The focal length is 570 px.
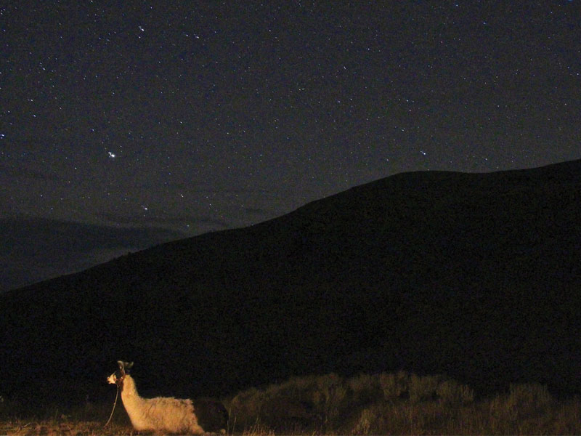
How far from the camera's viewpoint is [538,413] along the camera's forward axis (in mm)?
9188

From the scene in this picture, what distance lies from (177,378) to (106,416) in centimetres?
1492

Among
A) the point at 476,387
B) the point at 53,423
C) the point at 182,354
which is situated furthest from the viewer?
the point at 182,354

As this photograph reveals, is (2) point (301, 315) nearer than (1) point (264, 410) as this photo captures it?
No

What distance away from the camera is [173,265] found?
41625mm

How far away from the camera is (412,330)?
25359 mm

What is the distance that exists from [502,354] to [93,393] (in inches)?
583

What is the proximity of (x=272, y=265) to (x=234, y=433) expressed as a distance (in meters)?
31.1

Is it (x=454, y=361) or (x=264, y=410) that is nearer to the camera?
(x=264, y=410)

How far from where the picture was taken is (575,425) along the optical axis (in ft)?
26.6

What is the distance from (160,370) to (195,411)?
18832 mm

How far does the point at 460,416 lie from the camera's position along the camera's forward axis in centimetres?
912

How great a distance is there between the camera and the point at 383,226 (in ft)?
140

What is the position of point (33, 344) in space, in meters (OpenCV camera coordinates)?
(-13.34, 6.55, 29.58)

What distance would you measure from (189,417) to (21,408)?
276 inches

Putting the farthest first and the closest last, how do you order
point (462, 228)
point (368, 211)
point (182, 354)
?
point (368, 211), point (462, 228), point (182, 354)

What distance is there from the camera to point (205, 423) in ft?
25.9

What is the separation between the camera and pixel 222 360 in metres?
26.5

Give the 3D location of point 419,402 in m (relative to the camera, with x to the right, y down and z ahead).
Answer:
(2.42, 3.45, 10.68)

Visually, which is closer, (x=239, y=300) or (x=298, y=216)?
(x=239, y=300)

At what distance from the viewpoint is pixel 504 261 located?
32531 mm

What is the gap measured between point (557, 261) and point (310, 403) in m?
24.6

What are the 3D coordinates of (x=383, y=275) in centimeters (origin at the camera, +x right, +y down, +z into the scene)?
(551, 341, 3362)
